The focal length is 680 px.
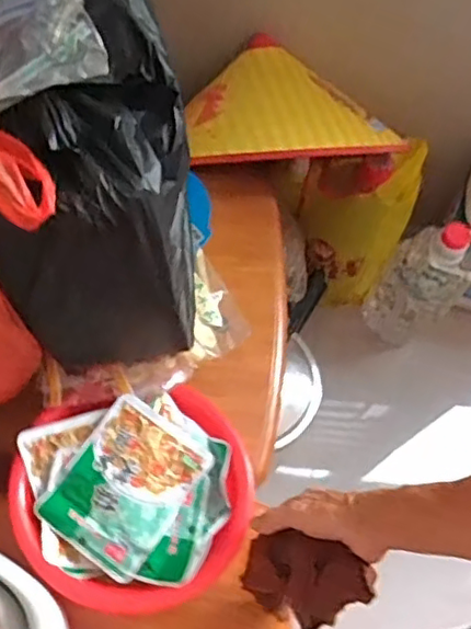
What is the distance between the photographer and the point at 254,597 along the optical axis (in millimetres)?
664

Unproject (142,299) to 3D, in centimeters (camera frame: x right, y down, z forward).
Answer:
(-8.2, -1.1, 57.8)

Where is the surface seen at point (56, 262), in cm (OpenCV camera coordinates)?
(-14.6, -4.0, 53.7)

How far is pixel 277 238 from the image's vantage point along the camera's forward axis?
0.886m

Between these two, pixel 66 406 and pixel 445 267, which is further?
pixel 445 267

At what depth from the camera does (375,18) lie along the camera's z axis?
1408mm

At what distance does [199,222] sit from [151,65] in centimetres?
22.9

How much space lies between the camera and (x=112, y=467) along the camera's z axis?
62.2 cm

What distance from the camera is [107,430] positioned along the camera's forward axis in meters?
0.640

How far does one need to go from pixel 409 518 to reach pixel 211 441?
227 mm

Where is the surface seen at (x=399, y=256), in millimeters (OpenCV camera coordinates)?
(256, -86, 1147)

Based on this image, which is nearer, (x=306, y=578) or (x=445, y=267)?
(x=306, y=578)

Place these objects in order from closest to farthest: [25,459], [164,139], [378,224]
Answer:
[164,139]
[25,459]
[378,224]

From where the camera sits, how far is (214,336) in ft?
2.245

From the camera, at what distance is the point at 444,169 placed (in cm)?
177.8

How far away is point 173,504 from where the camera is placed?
62.4 centimetres

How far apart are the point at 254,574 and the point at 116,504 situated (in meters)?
0.152

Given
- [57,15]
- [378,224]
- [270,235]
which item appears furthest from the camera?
[378,224]

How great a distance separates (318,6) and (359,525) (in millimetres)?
1113

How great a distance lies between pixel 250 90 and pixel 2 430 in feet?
1.753

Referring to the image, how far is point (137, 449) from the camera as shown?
632 millimetres

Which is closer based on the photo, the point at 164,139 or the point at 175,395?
the point at 164,139

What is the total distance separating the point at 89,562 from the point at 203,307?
0.276 meters
